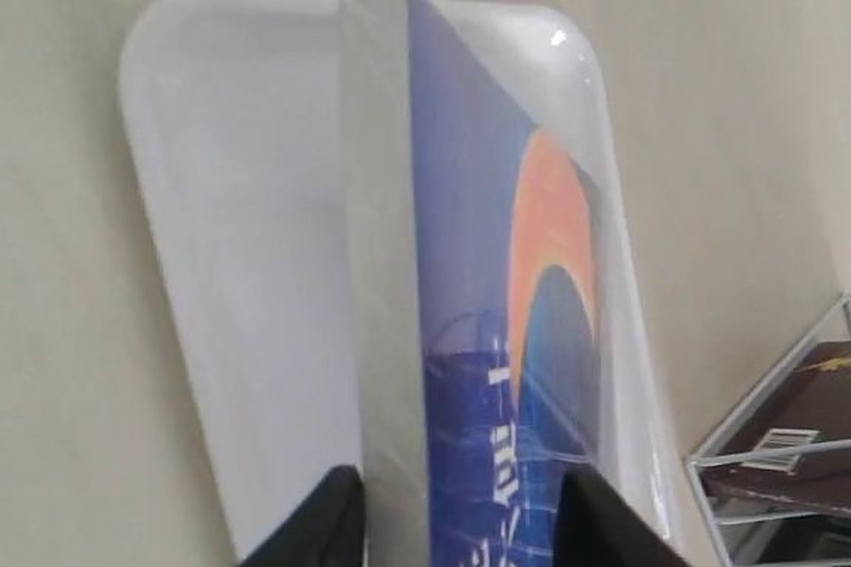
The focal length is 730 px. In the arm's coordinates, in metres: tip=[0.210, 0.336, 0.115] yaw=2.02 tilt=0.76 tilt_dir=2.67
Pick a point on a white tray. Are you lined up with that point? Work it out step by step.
White tray: pixel (239, 267)
Going straight down, the gripper lands at: (210, 450)
Error right in the image ~ 0.007 m
Error up in the image ~ 0.056 m
Image right, in the arm's axes = (cos(yaw), sin(yaw)) = (cos(2.02), sin(2.02)) = (-0.434, 0.901)
Image up, in the arm's axes = (-sin(yaw), cos(yaw)) = (-0.901, -0.434)
Move = error right * image right + error up * image up = 0.007 * (-0.434, 0.901) + 0.056 * (-0.901, -0.434) = (-0.053, -0.018) m
Goal = tip + move = (0.210, 0.336) + (-0.053, -0.018) = (0.157, 0.318) m
Length of the move = sqrt((-0.053)**2 + (-0.018)**2) = 0.056 m
Lined up (within 0.02 m)? 0.056 >= 0.02, so no
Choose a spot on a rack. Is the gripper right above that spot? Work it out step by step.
Rack: pixel (829, 446)
Going straight down, the gripper lands at: (210, 450)
Error right in the image ~ 0.262 m
Error up in the image ~ -0.005 m
Image right, in the arm's axes = (cos(yaw), sin(yaw)) = (cos(2.02), sin(2.02)) = (-0.434, 0.901)
Image up, in the arm's axes = (-sin(yaw), cos(yaw)) = (-0.901, -0.434)
Move = error right * image right + error up * image up = 0.262 * (-0.434, 0.901) + (-0.005) * (-0.901, -0.434) = (-0.109, 0.238) m
Goal = tip + move = (0.210, 0.336) + (-0.109, 0.238) = (0.101, 0.574) m
Length of the move = sqrt((-0.109)**2 + 0.238**2) = 0.262 m
Lined up (within 0.02 m)? 0.262 >= 0.02, so no
